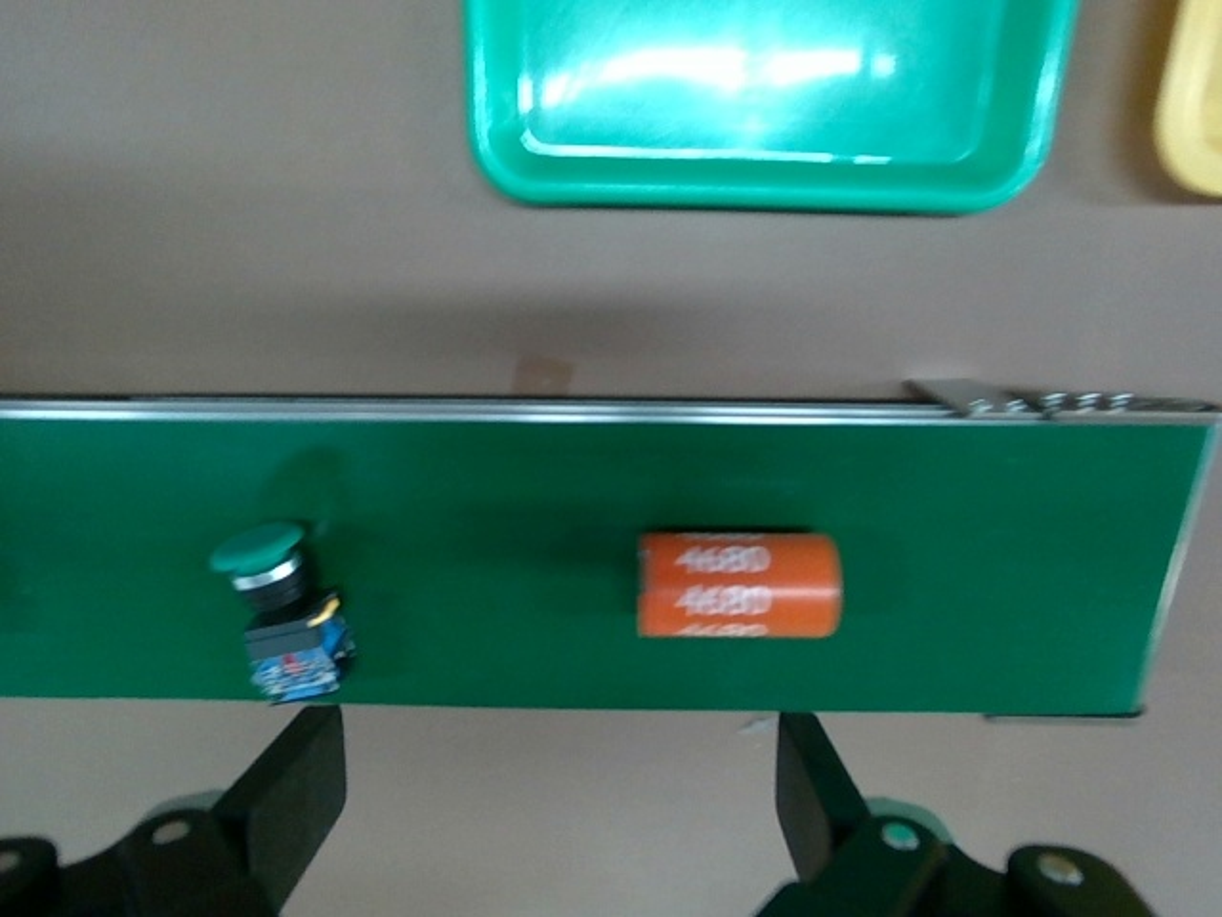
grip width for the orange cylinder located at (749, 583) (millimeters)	41
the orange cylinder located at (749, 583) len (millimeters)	79
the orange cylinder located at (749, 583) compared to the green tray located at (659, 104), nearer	orange cylinder
